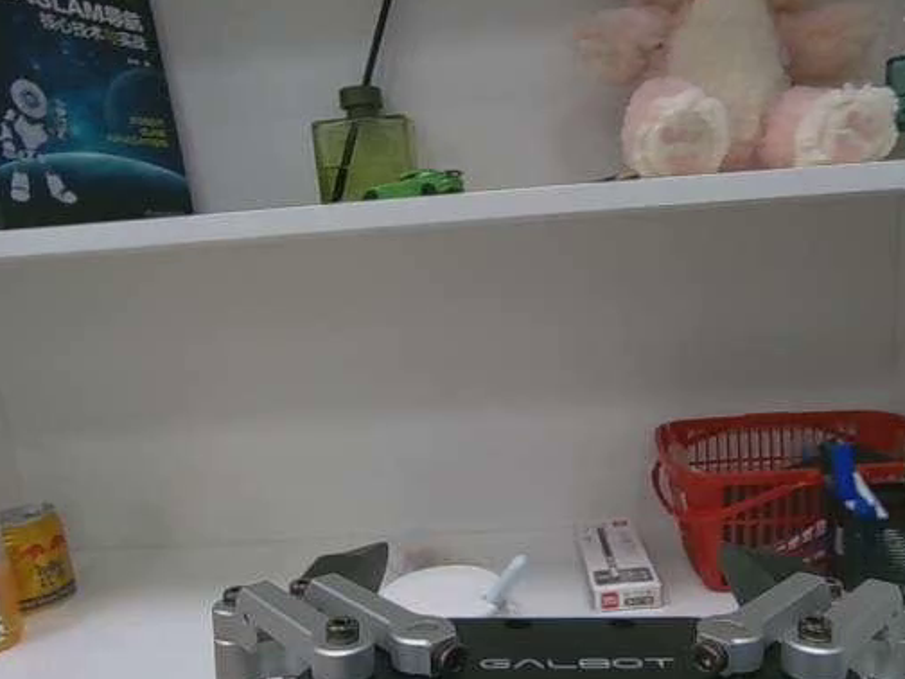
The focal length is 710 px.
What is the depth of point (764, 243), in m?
0.700
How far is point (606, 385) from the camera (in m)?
0.738
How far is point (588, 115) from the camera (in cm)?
68.1
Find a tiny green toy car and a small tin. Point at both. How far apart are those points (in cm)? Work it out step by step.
Tiny green toy car: pixel (412, 180), depth ≈ 52.7 cm
Small tin: pixel (40, 555), depth ≈ 66.1 cm
Difference in the image plane ≈ 48.5 cm
Depth difference = 66.1 − 52.7 = 13.4 cm
Straight-line distance = √(difference in the image plane² + depth difference²) = √(48.5² + 13.4²) = 50.3 cm
